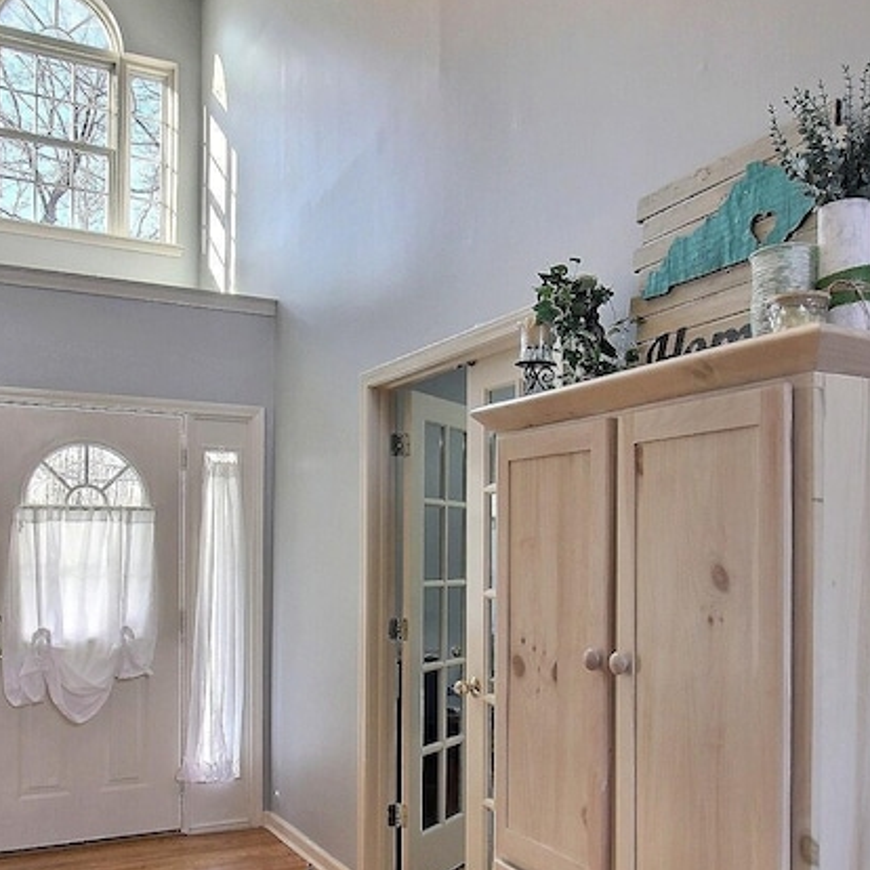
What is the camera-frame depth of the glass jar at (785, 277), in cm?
164.8
